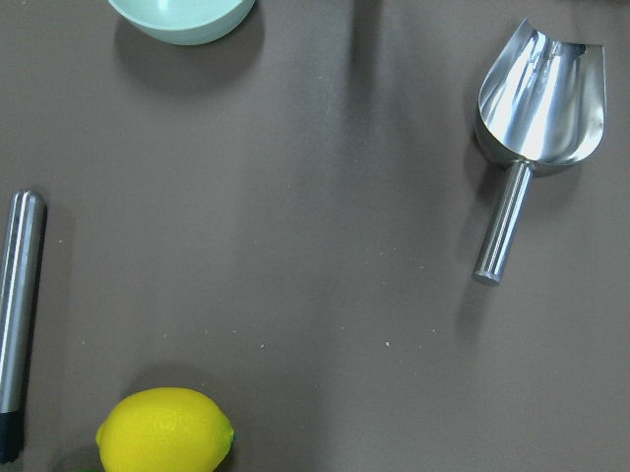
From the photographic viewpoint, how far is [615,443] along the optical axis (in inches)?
13.11

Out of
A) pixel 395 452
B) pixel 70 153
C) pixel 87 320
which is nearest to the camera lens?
pixel 395 452

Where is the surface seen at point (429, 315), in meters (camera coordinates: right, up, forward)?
(0.088, -0.063, 0.355)

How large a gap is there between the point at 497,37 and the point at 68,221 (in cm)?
39.9

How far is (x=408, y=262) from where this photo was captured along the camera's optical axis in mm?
363

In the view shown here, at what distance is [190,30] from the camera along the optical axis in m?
0.354

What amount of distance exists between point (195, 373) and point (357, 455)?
138 millimetres

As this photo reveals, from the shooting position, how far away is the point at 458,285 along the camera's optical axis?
1.176ft

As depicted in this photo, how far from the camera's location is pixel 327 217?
14.64 inches

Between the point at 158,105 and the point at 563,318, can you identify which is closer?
the point at 563,318

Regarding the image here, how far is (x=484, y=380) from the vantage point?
0.345m

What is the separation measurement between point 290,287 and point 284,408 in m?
0.092

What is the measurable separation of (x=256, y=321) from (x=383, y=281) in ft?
0.344

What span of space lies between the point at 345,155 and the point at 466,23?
0.163 m

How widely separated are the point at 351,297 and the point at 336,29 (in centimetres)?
23.7

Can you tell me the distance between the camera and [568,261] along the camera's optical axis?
0.359m

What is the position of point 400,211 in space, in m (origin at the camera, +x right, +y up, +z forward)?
(0.068, 0.018, 0.371)

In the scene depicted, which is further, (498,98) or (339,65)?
(339,65)

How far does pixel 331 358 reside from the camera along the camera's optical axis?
0.351 m

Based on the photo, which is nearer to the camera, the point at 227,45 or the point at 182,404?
the point at 182,404

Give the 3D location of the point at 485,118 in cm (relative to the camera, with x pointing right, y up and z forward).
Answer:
(12.7, 8.7, 34.1)

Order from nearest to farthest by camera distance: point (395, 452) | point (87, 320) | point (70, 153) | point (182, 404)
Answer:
point (182, 404) → point (395, 452) → point (87, 320) → point (70, 153)

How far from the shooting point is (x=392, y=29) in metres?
0.402
